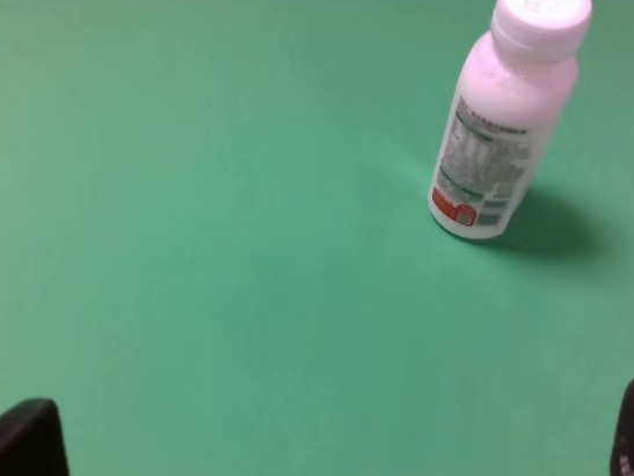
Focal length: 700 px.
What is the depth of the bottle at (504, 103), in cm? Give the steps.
Real size ≈ 5.0 cm
Opposite edges: (457, 81), (554, 127)
Size in the image = sqrt((554 - 457)^2 + (127 - 81)^2) = 107 px
Distance from the camera = focal length * real size / size in the image = 700 * 5.0 / 107 = 32.7 cm
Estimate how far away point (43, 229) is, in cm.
41.7
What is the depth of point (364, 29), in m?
0.513
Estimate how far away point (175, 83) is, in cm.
48.2
